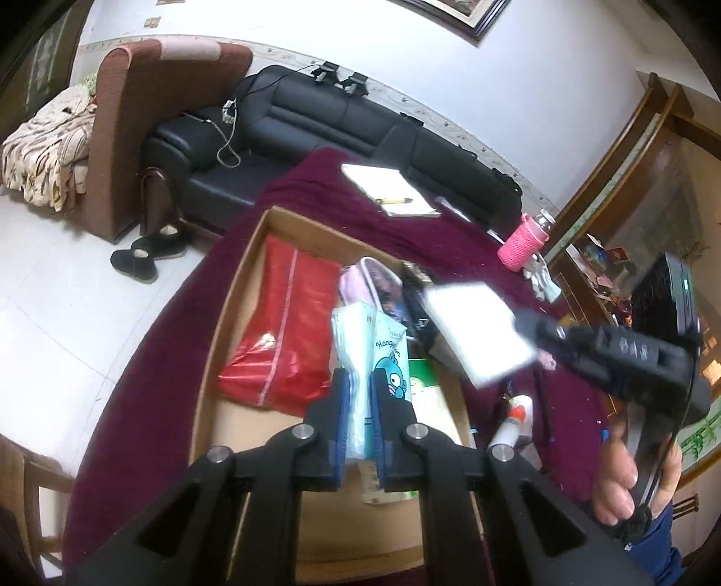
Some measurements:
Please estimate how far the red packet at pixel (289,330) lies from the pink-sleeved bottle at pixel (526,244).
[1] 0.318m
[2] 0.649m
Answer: 2
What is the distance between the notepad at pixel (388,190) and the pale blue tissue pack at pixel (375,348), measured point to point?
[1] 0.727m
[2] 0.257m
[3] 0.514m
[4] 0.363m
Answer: 3
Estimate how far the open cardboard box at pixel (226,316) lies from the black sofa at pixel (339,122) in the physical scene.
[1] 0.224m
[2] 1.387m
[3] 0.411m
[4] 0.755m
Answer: 2
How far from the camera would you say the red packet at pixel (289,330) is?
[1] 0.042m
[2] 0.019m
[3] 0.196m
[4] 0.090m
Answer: 3
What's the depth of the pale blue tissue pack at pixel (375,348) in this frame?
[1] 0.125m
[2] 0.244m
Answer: 1
